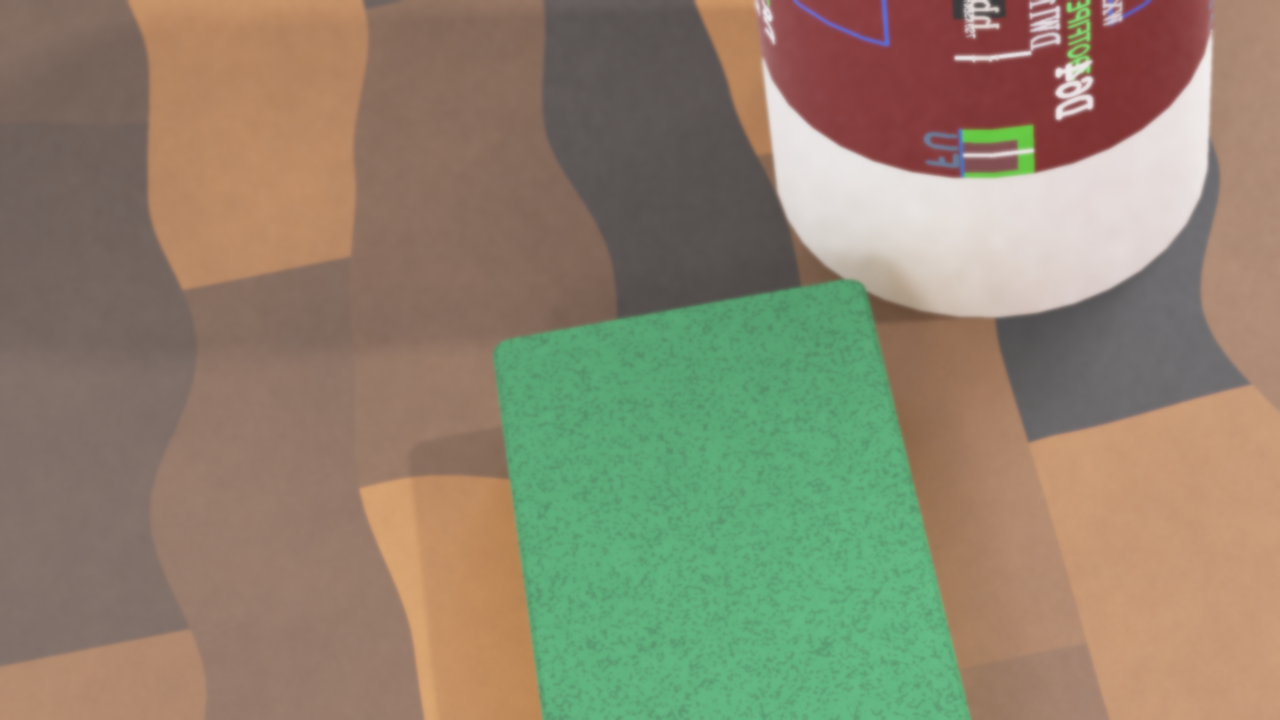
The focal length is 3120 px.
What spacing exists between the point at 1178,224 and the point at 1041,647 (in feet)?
0.337

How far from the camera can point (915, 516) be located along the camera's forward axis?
0.547 m

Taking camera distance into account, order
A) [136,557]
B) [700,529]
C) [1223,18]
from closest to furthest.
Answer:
1. [700,529]
2. [136,557]
3. [1223,18]

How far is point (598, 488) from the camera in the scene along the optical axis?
0.559 metres

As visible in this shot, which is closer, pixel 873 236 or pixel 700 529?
pixel 700 529

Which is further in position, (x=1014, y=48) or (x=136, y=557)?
(x=136, y=557)

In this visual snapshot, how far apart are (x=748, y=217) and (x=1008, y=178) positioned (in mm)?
72

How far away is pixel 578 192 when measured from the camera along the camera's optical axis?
0.646 metres

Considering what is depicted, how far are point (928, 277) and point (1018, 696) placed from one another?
92 mm

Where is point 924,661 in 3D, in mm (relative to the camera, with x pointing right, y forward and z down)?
(48, 527, 51)

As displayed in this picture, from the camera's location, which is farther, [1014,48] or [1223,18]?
[1223,18]

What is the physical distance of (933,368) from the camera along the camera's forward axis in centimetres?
60.6

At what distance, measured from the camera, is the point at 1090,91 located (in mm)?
569

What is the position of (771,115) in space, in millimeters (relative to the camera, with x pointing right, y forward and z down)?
(26, 619, -48)

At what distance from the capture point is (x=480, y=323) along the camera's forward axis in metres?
0.626

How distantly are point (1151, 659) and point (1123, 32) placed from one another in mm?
113

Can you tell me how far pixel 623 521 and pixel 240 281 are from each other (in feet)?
0.415

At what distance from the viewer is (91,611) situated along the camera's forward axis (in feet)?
1.941

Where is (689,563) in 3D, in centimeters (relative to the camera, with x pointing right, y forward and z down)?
(0.9, 54.6, 3.6)

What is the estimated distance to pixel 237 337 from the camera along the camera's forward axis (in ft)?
2.072

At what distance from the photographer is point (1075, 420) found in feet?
1.948

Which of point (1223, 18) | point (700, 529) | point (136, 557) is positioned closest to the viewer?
point (700, 529)

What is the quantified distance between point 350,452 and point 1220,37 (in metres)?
0.202
